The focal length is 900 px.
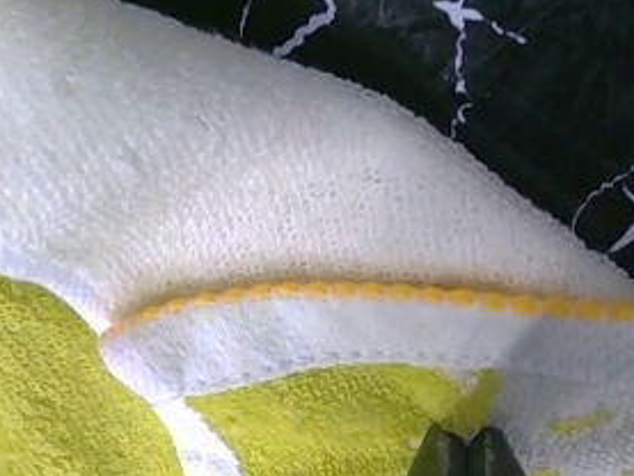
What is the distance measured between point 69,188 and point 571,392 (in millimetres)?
75

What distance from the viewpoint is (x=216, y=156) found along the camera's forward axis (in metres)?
0.12

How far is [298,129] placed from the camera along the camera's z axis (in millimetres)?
120

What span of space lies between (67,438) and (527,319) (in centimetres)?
8.7

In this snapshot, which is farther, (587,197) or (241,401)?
(241,401)

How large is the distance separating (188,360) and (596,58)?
0.241 feet

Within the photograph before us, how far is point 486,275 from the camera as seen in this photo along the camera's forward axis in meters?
0.12

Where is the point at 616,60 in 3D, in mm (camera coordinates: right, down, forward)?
(37, -22, 109)

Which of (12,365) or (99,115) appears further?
(12,365)

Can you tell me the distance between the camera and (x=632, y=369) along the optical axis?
0.394 ft

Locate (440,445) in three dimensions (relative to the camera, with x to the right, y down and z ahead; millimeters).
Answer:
(18, 30, 129)

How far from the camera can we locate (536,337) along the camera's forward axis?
12.2 centimetres

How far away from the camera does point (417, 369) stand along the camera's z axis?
131 mm

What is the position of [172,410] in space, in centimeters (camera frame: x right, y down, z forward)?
(-2.3, 2.8, 14.9)

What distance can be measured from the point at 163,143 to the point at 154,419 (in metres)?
0.05

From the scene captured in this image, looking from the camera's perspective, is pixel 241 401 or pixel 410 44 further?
pixel 241 401

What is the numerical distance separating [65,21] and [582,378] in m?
0.08

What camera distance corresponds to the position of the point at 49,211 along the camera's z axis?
132 millimetres

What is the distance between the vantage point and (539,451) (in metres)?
0.13

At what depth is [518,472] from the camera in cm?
11.4

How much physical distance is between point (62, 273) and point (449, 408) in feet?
0.20
